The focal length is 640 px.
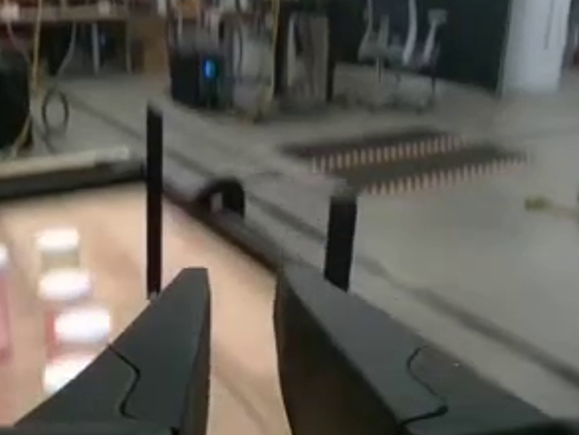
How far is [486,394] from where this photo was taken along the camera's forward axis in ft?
0.22

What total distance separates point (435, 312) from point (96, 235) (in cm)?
157.1

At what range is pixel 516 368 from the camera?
180.4 cm

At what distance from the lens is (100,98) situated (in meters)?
4.08

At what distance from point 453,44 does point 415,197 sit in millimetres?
1873

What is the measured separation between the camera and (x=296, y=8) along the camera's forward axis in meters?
4.12

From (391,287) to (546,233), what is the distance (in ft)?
2.78

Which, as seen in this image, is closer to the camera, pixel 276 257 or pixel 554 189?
pixel 276 257

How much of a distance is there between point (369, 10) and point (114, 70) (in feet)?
6.15

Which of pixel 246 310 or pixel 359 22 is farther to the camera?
pixel 359 22

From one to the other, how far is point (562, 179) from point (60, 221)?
3.08 metres

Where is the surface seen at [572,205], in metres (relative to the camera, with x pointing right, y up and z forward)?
(1.202, 0.059, 3.003)

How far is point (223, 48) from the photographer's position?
4131 millimetres

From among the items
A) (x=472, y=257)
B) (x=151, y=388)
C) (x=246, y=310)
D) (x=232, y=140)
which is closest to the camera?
(x=151, y=388)

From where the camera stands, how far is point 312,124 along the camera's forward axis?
164.17 inches

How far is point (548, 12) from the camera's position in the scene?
4308 mm

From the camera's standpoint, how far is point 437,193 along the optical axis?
3.07m

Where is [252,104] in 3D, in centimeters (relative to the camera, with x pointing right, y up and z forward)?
(-25.5, 75.5, 419.1)

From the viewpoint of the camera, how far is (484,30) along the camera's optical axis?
4354 millimetres

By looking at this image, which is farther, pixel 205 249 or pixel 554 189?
pixel 554 189

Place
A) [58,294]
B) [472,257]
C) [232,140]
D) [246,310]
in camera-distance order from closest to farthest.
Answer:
[58,294] < [246,310] < [472,257] < [232,140]

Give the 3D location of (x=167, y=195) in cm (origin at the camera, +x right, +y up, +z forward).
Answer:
(-14.7, 2.6, 74.0)

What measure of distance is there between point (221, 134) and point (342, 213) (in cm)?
346.4
